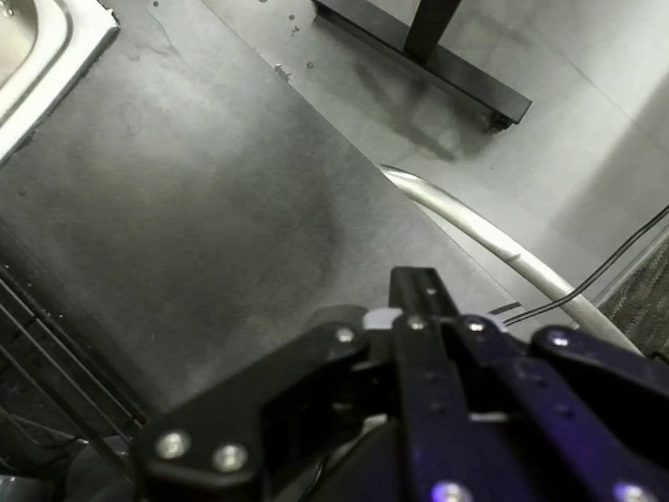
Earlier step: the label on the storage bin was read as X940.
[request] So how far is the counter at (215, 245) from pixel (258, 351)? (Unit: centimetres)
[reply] About 9.8 centimeters
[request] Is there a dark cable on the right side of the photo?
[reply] Yes, there is.
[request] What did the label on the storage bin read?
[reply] X940
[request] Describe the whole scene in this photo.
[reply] A black gripper reaches in from the bottom of the view over a bare, dull grey counter. Part of a pale sink shows at the upper left, and a black wire rack is at the lower left. Beyond the counter's edge are a curved pale tube, a dark cable and a black stand foot on a light grey floor.
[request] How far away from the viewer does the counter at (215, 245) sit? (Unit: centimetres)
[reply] About 43.5 centimeters
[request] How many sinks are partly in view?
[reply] One
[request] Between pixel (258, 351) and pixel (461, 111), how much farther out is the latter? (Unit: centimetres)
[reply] About 87.9 centimeters
